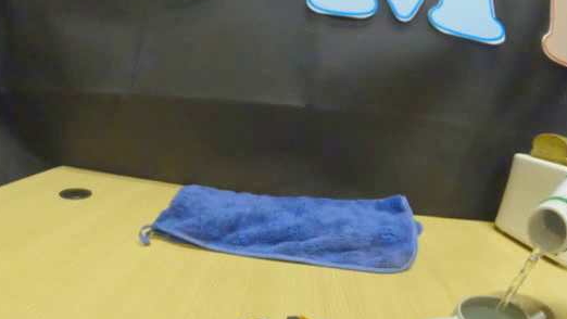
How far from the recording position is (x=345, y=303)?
32.1 cm

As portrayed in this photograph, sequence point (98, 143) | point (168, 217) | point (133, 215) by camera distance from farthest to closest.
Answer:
point (98, 143), point (133, 215), point (168, 217)

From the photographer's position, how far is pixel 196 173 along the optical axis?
66.2cm

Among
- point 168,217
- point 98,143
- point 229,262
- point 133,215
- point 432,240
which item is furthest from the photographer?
point 98,143

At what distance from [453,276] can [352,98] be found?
1.263 ft

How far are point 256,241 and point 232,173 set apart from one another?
0.252 meters

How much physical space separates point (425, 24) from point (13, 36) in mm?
873

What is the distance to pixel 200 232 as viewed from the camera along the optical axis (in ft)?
1.371

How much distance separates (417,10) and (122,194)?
678 mm

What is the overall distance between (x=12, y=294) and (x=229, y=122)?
0.489 m

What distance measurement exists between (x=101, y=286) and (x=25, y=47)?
63.6 centimetres

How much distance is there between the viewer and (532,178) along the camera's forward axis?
52.0cm

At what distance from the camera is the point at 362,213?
0.507 m

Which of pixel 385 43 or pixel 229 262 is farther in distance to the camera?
pixel 385 43

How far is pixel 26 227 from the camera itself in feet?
1.193

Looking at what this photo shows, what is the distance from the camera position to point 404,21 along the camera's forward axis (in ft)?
1.895

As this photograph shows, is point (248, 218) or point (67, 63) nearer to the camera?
point (248, 218)

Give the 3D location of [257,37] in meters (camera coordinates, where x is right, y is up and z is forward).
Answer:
(-0.046, 0.257, 0.598)

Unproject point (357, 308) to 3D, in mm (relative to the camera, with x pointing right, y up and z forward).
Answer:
(77, -170, 312)

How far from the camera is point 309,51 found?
1.969ft

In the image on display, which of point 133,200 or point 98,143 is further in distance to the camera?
point 98,143

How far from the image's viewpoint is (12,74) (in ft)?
1.867

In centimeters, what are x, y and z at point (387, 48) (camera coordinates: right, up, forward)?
(19.4, 23.5, 58.9)
